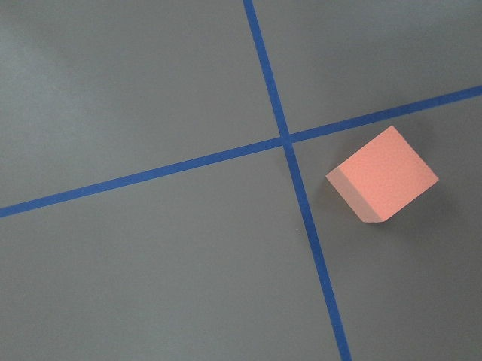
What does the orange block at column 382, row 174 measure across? The orange block at column 382, row 174: about 7.9 cm.
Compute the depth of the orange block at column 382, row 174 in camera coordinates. Close to 30.7 cm.
